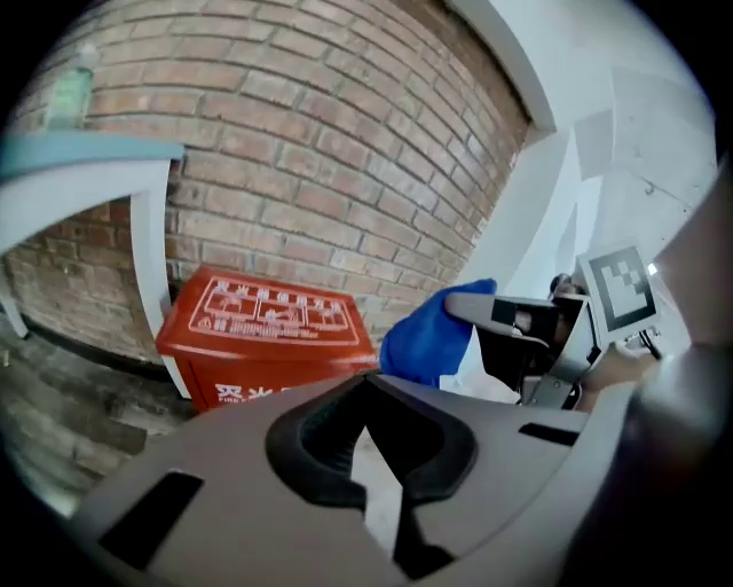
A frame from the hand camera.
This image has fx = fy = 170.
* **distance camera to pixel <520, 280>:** 0.506 m
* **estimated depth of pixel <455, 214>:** 0.514 m
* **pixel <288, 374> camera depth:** 0.261 m
